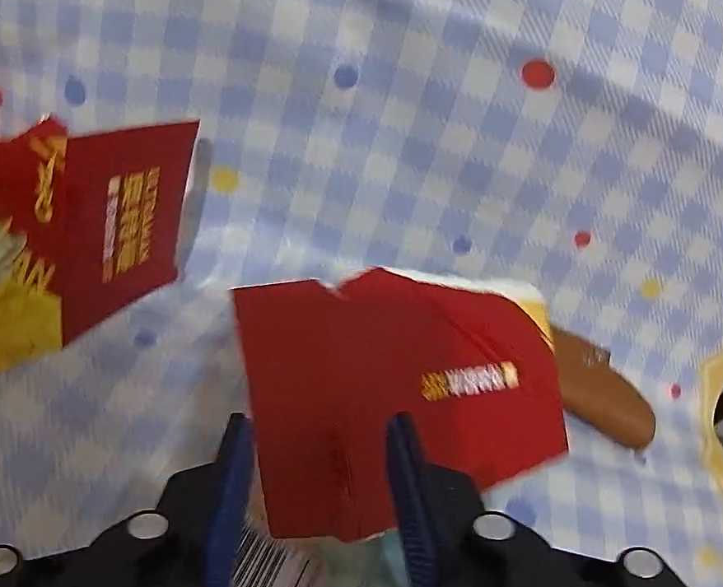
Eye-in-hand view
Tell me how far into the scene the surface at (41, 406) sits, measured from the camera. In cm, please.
Around 14.6 centimetres

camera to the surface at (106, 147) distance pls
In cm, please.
Around 15.6 centimetres

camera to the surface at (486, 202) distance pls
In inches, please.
Around 9.8 inches

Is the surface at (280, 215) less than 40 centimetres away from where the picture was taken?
Yes

